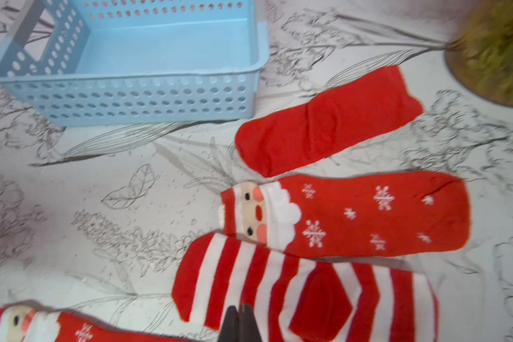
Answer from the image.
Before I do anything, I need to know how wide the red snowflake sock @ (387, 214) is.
7.7 centimetres
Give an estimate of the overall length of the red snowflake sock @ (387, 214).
24.7 centimetres
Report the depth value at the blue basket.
36.2 centimetres
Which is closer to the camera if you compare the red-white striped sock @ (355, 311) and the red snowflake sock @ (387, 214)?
the red-white striped sock
